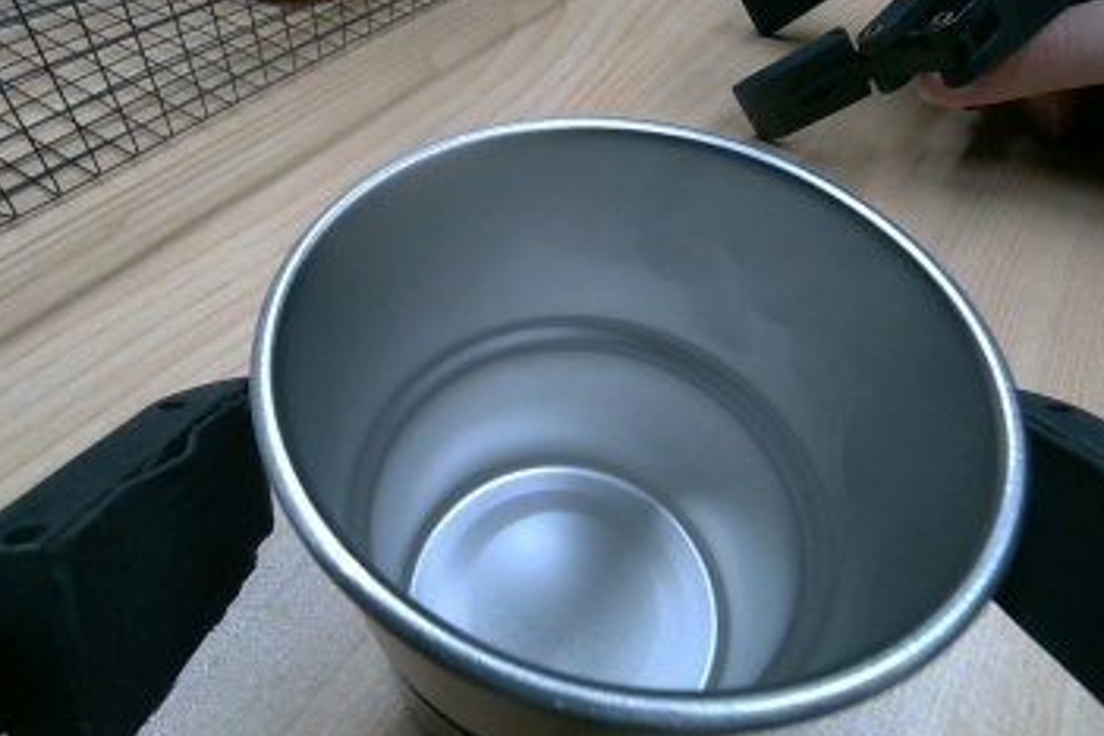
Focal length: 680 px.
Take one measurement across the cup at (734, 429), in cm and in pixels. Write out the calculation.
Real size: about 7.0 cm
Edge pixels: (256, 429), (1020, 429)
Size in pixels = 1020 - 256 = 764 px
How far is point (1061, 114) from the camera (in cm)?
24.3
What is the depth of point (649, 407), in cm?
11.1
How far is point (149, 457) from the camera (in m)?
0.065
